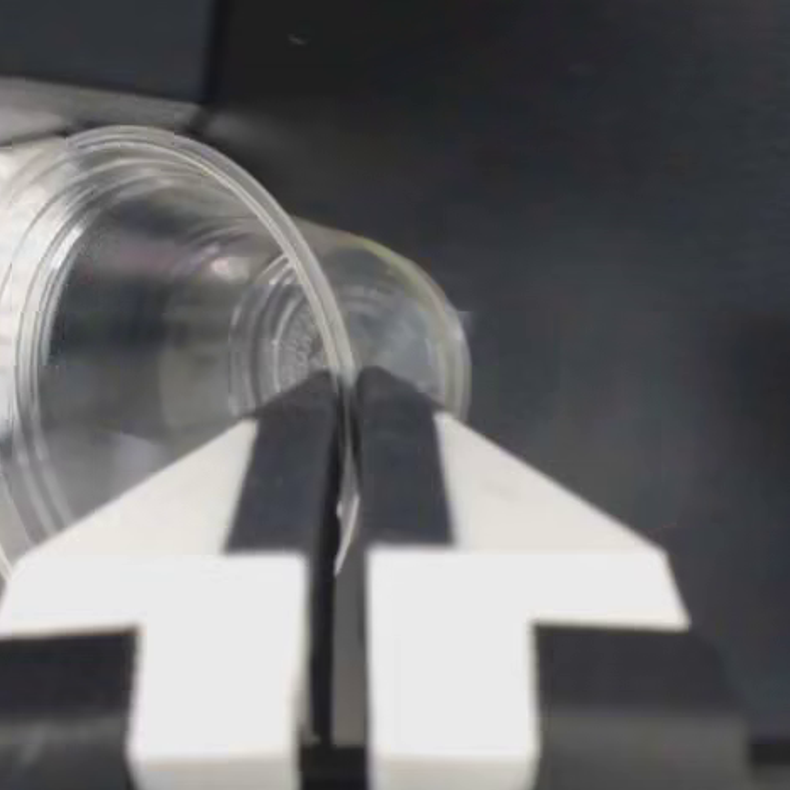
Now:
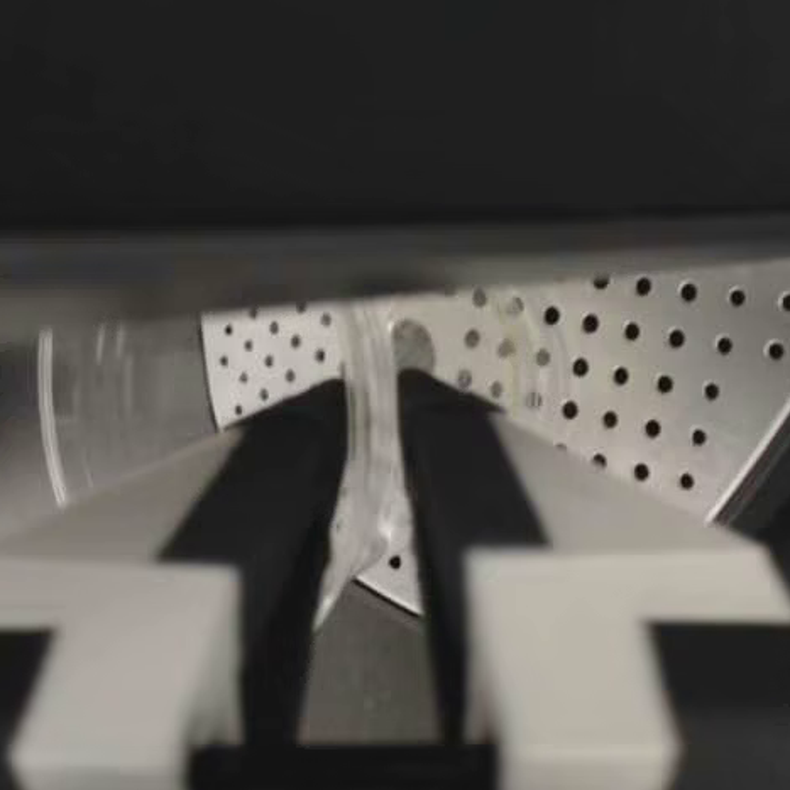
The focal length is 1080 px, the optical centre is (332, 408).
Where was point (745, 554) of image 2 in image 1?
on the gripper
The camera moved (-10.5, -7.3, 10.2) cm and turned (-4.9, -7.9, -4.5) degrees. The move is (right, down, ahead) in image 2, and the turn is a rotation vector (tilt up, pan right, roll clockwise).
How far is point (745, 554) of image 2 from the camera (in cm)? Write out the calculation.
Same point in image 1: it moves with the camera, so can't triangulate
Estimated depth: about 7.0 cm
